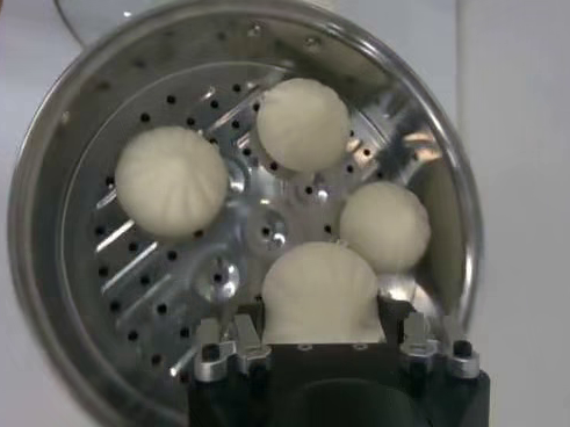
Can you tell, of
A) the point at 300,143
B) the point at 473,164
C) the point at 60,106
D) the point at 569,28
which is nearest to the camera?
the point at 60,106

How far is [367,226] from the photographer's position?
28.5 cm

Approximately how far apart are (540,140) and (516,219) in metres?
0.10

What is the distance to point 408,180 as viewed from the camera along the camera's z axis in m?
0.33

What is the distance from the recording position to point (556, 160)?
0.43 meters

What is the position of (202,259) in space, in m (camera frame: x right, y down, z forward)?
(-0.060, 0.034, 0.286)

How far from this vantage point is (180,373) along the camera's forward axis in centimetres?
26.5

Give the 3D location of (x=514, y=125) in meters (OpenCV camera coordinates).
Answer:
(0.305, -0.116, 0.490)

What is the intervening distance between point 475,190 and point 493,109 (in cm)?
31.1

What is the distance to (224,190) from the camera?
0.893 ft

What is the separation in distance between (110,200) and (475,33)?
1.926 ft

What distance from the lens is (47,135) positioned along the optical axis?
21.2 centimetres

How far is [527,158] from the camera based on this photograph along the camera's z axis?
46.7cm

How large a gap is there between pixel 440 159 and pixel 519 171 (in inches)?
9.85

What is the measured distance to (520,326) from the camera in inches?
17.00

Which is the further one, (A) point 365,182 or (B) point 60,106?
(A) point 365,182

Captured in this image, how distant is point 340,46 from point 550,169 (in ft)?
1.05

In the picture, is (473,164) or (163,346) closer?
(163,346)

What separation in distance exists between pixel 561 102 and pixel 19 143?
0.60 m

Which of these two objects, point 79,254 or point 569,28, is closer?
point 79,254

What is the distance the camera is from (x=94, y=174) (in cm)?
27.6

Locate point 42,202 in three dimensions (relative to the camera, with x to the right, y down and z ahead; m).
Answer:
(-0.138, -0.006, 0.224)

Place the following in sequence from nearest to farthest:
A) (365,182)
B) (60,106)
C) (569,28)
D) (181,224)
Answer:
(60,106)
(181,224)
(365,182)
(569,28)
